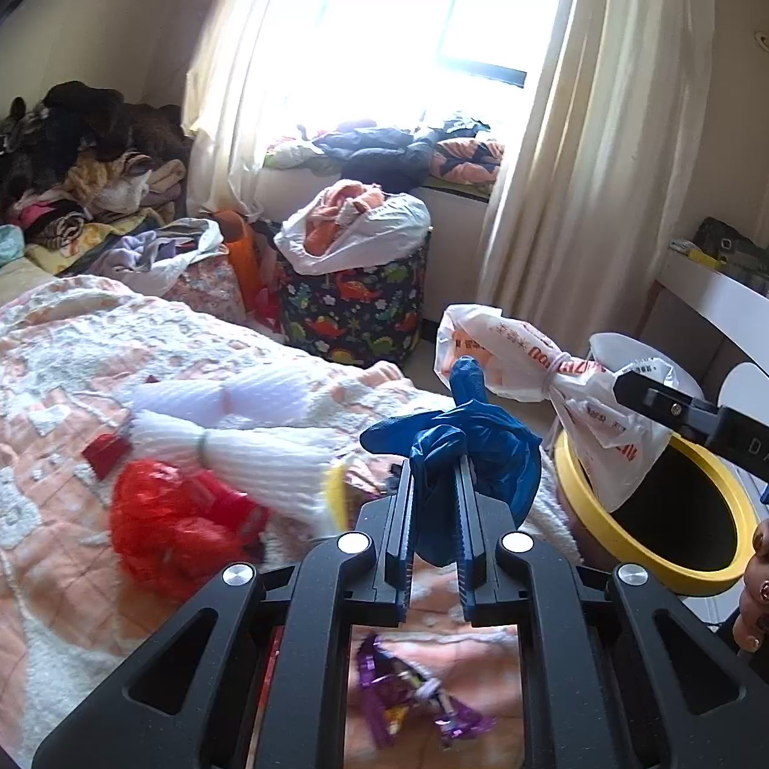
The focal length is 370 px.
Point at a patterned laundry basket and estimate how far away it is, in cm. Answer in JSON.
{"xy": [355, 317], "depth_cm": 111.6}
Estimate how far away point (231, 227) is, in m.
1.23
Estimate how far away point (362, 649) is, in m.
0.14
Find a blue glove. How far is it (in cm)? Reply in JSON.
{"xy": [499, 446], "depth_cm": 12.9}
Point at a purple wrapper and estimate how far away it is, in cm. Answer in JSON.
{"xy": [395, 685], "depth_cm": 12.9}
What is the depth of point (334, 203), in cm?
101.7
